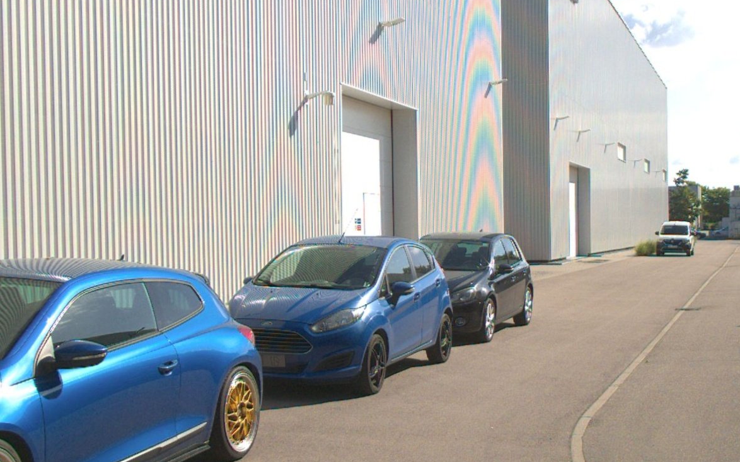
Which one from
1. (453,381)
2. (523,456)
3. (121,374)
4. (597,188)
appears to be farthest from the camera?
(597,188)

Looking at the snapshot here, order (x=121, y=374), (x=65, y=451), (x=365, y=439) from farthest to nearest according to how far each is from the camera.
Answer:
(x=365, y=439) → (x=121, y=374) → (x=65, y=451)

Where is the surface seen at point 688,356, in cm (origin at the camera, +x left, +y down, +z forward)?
(-396, 149, 1255)

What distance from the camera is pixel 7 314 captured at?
6498mm

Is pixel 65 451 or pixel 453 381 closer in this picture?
pixel 65 451

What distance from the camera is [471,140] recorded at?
3099cm

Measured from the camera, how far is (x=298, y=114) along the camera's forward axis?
63.4ft

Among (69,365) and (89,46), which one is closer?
(69,365)

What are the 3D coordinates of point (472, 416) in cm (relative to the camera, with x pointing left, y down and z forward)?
(-88, 153, 871)

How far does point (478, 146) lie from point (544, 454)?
25.0 metres

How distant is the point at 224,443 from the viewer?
6828mm

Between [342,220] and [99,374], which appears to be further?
[342,220]

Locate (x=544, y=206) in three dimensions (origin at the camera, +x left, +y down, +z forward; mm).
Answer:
(-7376, -976, 42906)

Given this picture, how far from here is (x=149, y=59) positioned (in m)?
14.7

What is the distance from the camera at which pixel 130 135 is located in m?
14.2

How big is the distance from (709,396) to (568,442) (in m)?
2.32

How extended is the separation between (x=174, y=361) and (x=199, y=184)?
9926 mm

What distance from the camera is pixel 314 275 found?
39.0 feet

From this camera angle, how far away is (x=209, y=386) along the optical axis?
6.59m

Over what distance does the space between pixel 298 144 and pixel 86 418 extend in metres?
14.2

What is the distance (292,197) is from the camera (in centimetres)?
1904

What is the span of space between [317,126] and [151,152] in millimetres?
5932

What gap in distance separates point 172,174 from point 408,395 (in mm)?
6744
